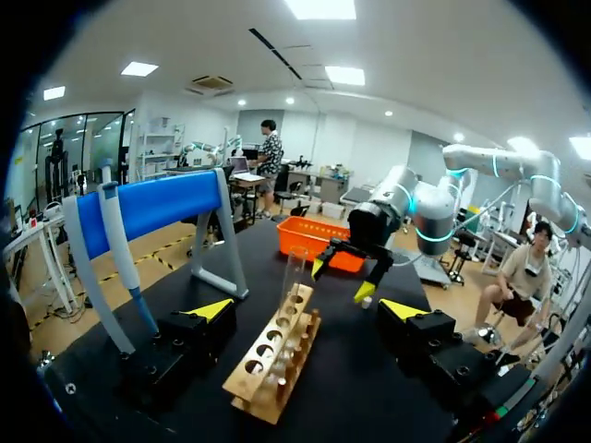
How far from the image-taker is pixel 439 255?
421 mm

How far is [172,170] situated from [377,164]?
184.01 inches

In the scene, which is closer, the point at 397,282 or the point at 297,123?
the point at 397,282

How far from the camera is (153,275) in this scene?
136.1 cm

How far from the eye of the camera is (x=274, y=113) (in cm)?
512.2

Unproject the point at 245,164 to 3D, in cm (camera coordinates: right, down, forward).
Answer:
(-77.6, -85.9, 234.0)

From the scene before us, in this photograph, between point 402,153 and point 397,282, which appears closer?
point 397,282

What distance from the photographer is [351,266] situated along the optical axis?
587mm

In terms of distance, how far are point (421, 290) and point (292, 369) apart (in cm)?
51.6

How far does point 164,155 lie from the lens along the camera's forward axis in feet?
10.878

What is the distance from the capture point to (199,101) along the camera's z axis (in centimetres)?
385.9

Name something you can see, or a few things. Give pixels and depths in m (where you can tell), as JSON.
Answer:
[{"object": "tube", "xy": [293, 270], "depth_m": 0.220}, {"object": "pipette", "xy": [120, 269]}]

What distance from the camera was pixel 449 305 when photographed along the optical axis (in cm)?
160.9

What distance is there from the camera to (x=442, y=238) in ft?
1.265

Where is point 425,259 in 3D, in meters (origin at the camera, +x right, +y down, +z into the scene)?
(1.620, 0.385, 2.289)

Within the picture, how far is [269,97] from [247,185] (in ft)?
11.031

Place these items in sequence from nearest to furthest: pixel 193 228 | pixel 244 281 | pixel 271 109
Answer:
pixel 244 281, pixel 193 228, pixel 271 109

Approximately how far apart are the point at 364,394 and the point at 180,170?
3.275 m
